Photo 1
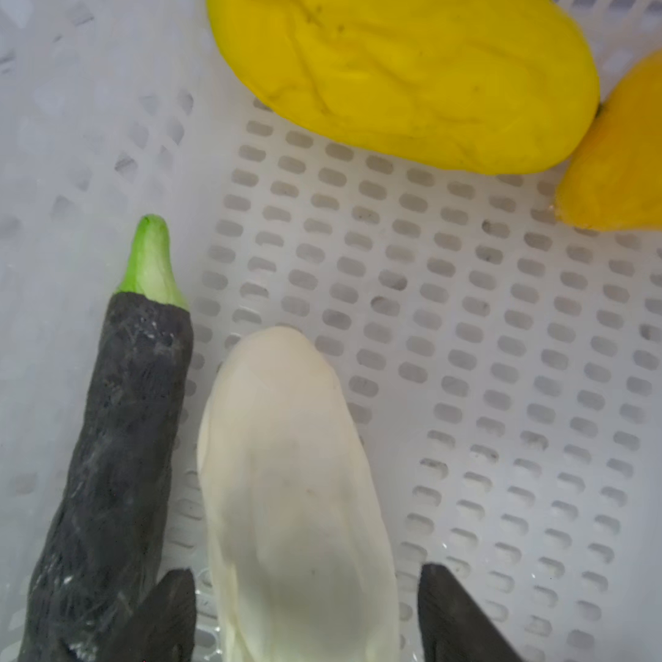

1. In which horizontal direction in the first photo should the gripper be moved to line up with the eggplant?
Left
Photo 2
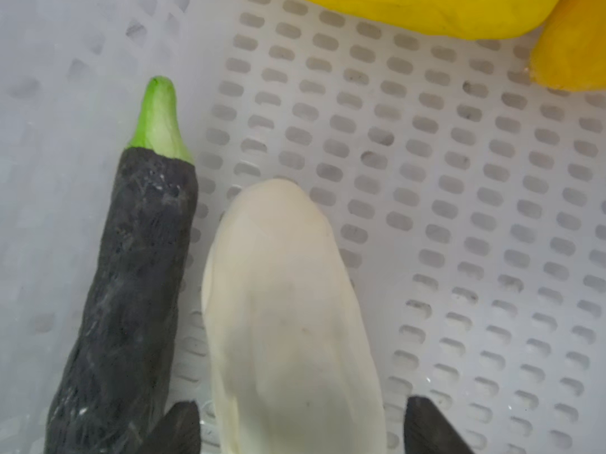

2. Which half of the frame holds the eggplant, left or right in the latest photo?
Left
